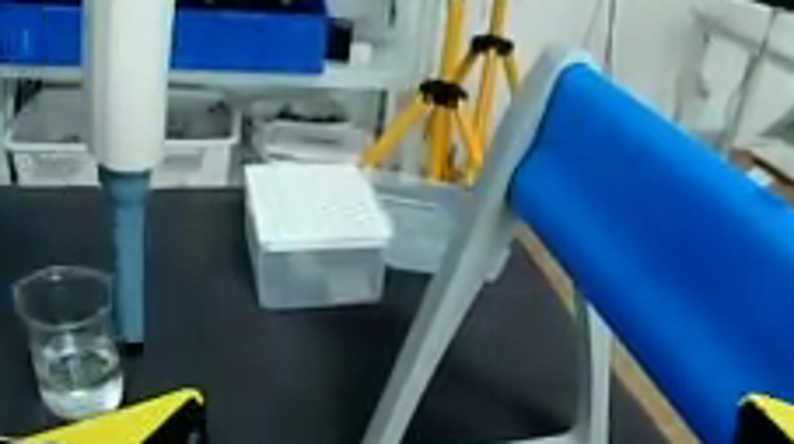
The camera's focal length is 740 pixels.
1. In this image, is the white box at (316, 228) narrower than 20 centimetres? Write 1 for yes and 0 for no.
1
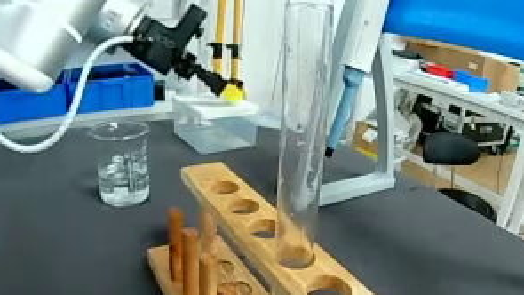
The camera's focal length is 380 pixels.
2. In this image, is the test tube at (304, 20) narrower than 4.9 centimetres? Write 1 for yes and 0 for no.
1
